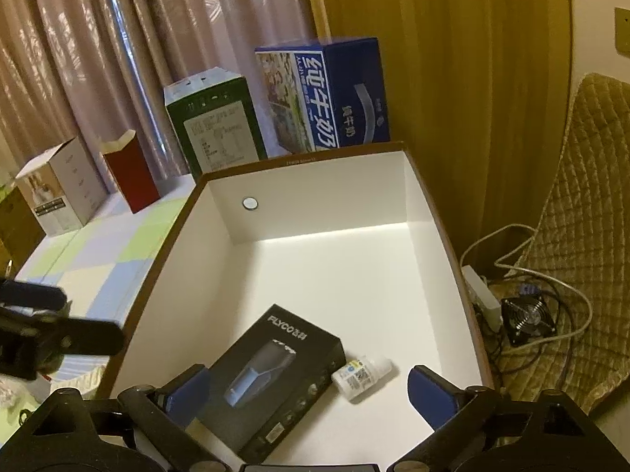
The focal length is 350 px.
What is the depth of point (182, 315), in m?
0.318
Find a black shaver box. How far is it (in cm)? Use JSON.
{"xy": [267, 381], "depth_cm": 26.9}
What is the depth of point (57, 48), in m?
1.001
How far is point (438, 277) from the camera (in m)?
0.289
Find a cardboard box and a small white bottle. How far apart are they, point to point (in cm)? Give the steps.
Cardboard box: at (326, 89), depth ≈ 41.8 cm
Small white bottle: at (360, 374), depth ≈ 27.6 cm
Offset across the image ≈ 33.9 cm
Depth offset = 41.8 − 27.6 = 14.2 cm
Total distance = √(offset across the image² + depth offset²) = √(33.9² + 14.2²) = 36.8 cm
